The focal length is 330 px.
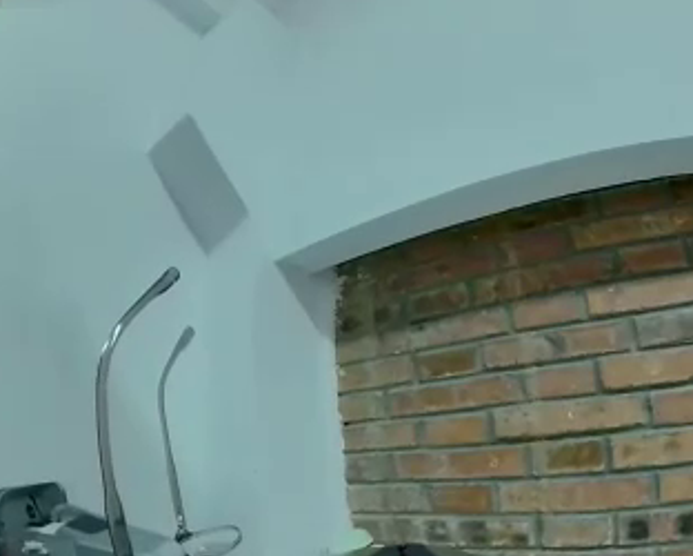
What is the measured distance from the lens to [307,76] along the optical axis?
0.822m

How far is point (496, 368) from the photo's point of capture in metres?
0.508

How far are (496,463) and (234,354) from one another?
0.489 metres

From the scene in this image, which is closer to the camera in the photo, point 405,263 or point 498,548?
point 498,548

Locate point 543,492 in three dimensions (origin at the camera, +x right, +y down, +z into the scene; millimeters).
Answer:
(298, 315, 378)

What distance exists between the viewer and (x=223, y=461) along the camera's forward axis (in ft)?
1.695

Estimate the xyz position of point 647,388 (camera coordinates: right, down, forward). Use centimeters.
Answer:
(45.2, 13.8, 36.2)

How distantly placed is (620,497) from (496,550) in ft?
0.720

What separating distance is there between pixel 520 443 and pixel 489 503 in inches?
4.50

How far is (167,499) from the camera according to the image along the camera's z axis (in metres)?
0.449

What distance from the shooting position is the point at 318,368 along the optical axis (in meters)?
0.671

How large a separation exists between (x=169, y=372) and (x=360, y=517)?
0.453m

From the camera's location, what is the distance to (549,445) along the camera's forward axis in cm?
40.5

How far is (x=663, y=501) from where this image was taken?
0.896 feet

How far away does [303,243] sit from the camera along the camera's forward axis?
0.644 meters

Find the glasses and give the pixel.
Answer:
(112,423)

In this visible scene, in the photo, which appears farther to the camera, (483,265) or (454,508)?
(483,265)

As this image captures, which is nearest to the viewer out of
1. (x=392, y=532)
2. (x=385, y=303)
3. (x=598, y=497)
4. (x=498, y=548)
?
(x=598, y=497)
